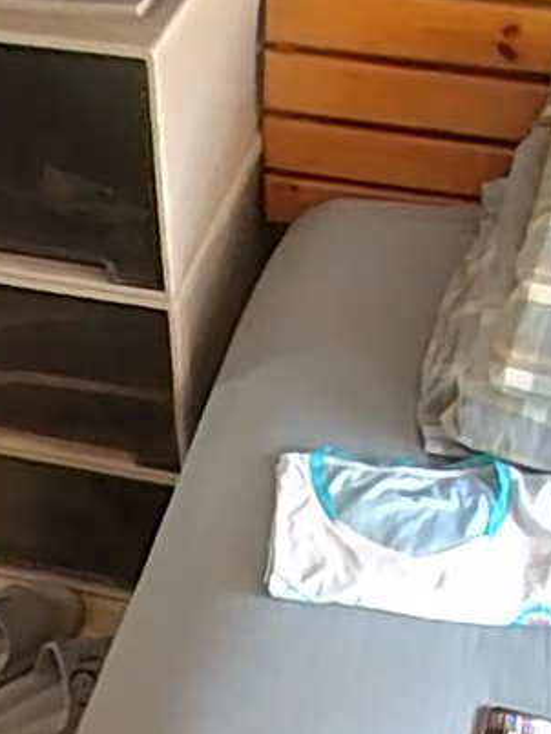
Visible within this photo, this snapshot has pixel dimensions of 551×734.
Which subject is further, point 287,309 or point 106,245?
point 287,309

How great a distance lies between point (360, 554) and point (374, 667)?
111mm

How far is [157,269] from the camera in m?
1.197

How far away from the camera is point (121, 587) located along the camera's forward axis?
1.562 m

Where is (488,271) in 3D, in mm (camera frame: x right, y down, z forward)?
(239, -106, 1263)

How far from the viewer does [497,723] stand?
92.1cm

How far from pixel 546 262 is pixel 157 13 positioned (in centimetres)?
42.9

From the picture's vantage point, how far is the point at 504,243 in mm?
1283

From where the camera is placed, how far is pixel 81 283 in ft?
4.044

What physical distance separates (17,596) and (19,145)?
700mm

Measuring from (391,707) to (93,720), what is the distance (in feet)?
0.873

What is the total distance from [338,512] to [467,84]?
0.601 m

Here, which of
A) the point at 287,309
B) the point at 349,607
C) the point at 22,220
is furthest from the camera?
the point at 287,309

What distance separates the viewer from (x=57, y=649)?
1470mm

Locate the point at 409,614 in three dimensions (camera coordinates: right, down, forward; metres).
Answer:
(0.121, 0.223, 0.993)

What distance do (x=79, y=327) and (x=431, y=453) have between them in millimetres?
428

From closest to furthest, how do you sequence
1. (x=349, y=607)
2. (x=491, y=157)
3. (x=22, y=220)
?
1. (x=349, y=607)
2. (x=22, y=220)
3. (x=491, y=157)

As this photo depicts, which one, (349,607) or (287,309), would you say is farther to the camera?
(287,309)

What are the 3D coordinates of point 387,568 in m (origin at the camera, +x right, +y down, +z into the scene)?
(0.102, 0.184, 1.007)

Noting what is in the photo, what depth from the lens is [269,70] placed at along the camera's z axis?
1456 millimetres

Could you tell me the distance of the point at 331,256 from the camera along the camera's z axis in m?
1.543

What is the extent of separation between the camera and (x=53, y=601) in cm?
157.8

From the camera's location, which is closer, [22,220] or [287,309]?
[22,220]
